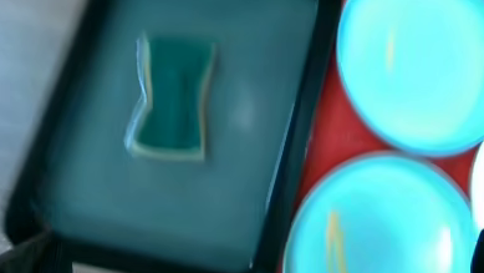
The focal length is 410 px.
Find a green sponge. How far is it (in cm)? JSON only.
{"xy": [176, 57], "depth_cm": 30.5}
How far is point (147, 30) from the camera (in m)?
0.330
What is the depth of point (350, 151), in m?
0.360
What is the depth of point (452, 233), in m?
0.367
